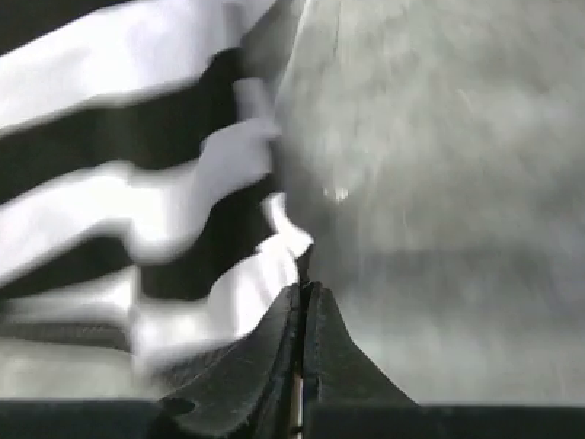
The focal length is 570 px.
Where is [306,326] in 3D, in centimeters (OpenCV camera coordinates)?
(0.3, 2.2, 11.5)

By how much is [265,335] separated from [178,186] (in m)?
0.082

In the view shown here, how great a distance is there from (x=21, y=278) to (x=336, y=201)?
116 mm

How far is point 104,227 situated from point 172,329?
0.040m

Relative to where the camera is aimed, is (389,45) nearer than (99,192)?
Yes

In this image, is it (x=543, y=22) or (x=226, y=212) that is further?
(x=226, y=212)

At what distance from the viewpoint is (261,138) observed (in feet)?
0.569

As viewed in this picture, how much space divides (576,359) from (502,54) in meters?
0.094

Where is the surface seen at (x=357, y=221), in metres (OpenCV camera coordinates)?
(0.020, 0.001, 0.175)

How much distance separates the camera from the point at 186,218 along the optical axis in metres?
0.179

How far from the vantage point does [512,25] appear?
14.6cm

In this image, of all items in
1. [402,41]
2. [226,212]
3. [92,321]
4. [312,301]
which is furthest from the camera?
[92,321]

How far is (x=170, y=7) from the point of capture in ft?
0.539

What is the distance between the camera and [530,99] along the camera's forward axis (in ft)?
0.492

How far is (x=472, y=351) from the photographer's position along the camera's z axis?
177mm

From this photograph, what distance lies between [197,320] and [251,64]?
0.083 meters

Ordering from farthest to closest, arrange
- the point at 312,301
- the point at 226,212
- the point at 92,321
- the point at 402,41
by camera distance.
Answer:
the point at 92,321 > the point at 226,212 > the point at 402,41 > the point at 312,301

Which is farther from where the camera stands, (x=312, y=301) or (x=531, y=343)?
(x=531, y=343)

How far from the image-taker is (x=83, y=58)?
17.7 cm

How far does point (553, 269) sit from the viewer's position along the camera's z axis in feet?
0.530

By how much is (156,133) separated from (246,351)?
0.095 meters

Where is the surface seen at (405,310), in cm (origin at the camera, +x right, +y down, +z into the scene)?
(3.6, 2.9, 17.9)

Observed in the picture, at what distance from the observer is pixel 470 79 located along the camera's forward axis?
153 mm
